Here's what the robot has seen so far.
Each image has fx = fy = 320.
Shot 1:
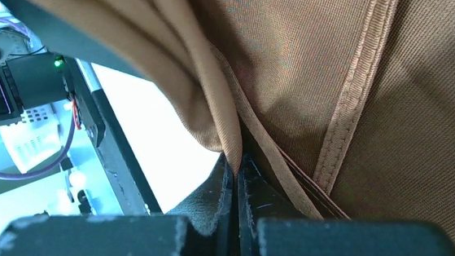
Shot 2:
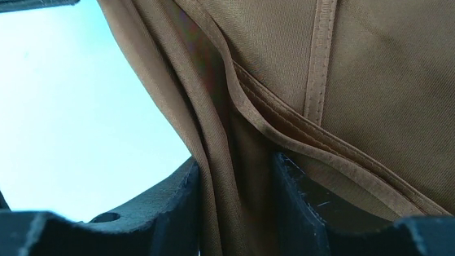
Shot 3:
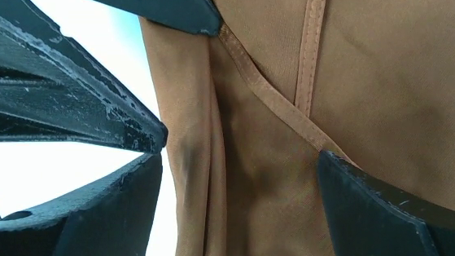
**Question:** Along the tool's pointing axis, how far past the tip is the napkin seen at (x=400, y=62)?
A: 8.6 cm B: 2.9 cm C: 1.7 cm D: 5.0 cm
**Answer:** B

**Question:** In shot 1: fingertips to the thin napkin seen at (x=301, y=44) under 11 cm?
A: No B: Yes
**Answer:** B

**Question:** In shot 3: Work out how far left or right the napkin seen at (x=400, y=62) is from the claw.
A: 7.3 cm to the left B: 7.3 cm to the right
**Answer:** B

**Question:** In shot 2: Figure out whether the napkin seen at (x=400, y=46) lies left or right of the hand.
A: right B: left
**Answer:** A

